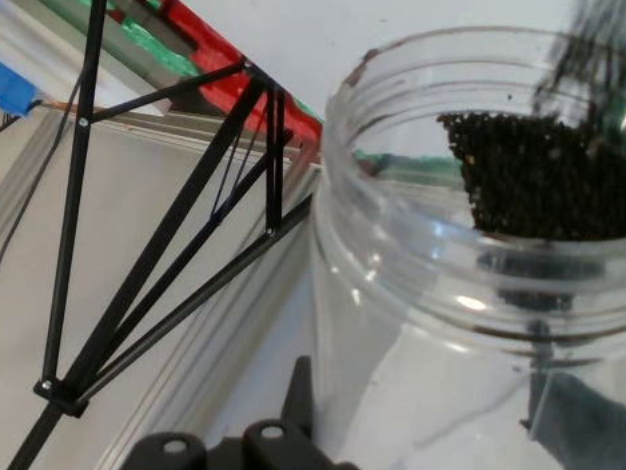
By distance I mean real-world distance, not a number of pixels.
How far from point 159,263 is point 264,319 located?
1.301 feet

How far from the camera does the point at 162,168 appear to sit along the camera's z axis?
1.886m

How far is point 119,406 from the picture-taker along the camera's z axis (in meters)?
1.334

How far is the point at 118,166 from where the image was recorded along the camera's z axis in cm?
212.5

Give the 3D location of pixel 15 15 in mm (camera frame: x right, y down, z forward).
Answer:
(-478, -353, 1298)

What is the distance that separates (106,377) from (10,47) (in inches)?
43.19

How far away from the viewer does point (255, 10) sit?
0.659 m

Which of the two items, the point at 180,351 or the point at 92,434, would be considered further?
the point at 92,434

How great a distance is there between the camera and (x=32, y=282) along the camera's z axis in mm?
2262

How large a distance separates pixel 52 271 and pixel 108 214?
307 millimetres

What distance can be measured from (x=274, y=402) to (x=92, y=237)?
1098 millimetres

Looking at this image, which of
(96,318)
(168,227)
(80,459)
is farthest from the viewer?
(96,318)

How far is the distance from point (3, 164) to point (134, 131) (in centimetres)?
129.2

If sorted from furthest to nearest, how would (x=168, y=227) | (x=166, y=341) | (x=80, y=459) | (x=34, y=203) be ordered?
1. (x=34, y=203)
2. (x=80, y=459)
3. (x=166, y=341)
4. (x=168, y=227)

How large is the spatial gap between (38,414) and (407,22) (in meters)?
1.533

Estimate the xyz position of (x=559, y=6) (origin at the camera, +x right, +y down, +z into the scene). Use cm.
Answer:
(12.3, -11.4, 41.4)

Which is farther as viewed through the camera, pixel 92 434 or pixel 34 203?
pixel 34 203

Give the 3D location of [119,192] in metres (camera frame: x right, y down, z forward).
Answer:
(-0.486, -0.106, 2.017)

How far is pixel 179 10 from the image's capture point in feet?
3.291

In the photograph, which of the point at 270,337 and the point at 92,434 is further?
the point at 92,434

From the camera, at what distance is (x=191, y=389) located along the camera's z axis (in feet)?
3.739

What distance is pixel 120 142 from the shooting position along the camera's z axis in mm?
2196

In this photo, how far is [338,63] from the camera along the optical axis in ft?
2.176
